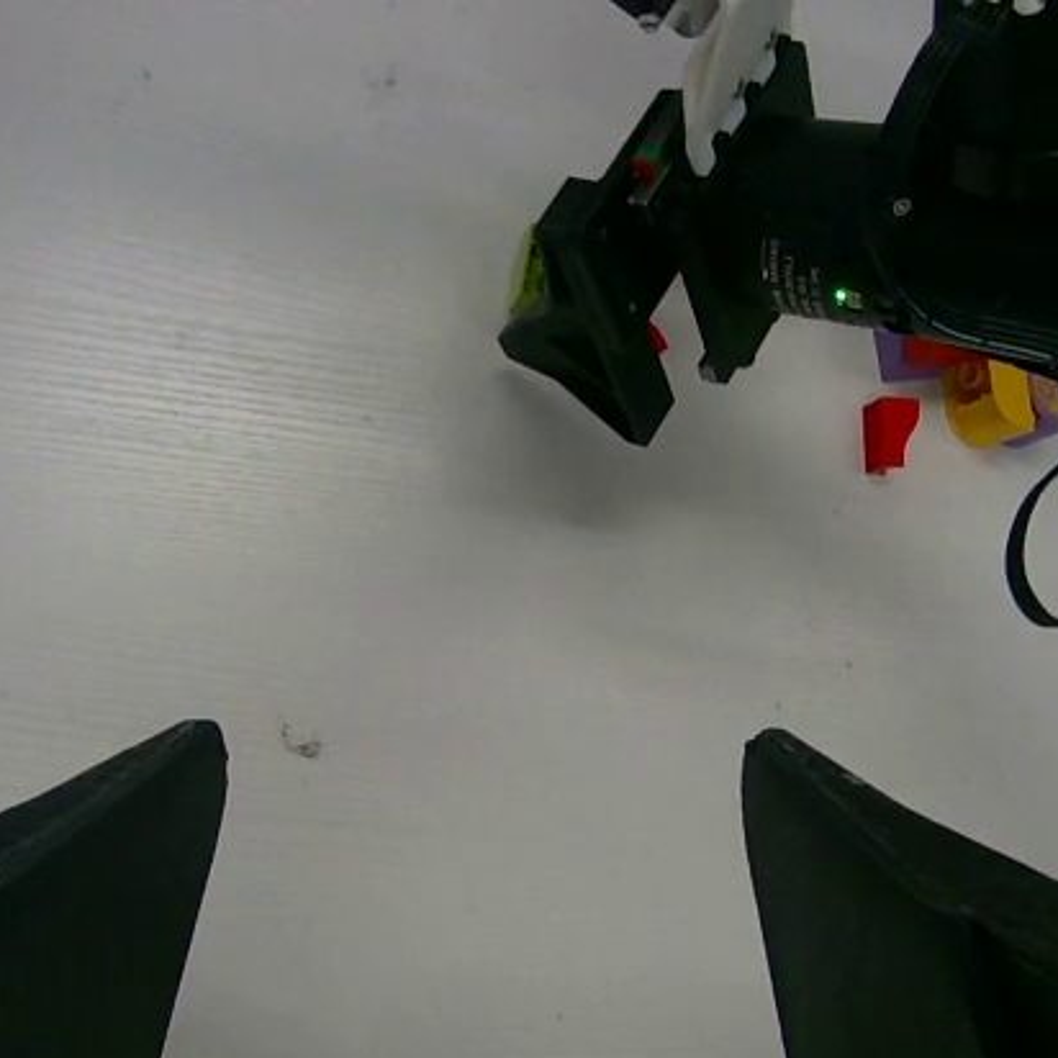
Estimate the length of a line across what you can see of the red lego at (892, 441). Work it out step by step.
True size ≈ 3.1 cm
Edges: (892, 396), (892, 468)
Size in the image = 468 - 396 = 72 px
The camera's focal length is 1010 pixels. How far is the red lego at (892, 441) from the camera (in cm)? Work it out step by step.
Depth = focal length × true size / size in the image = 1010 × 3.1 / 72 = 43.5 cm
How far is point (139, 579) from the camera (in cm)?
36.8
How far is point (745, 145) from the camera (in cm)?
28.4
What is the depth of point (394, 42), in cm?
41.0
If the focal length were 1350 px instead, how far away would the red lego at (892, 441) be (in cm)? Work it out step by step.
Depth = focal length × true size / size in the image = 1350 × 3.1 / 72 = 58.1 cm
